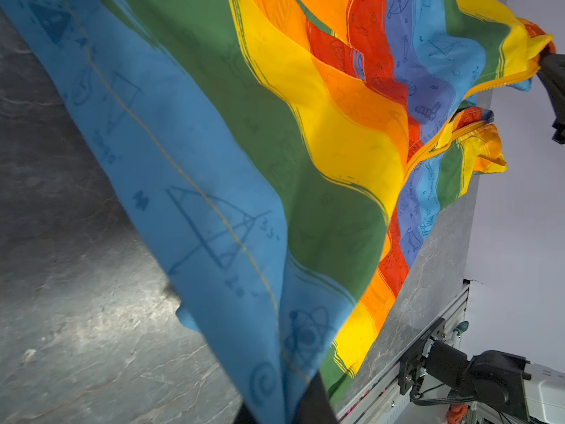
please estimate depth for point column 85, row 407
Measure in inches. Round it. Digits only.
5
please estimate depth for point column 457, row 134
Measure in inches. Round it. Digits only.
12
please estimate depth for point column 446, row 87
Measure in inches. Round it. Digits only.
8
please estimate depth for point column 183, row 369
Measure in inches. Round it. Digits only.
6
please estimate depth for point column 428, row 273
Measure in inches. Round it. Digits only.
17
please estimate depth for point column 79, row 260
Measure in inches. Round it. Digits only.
5
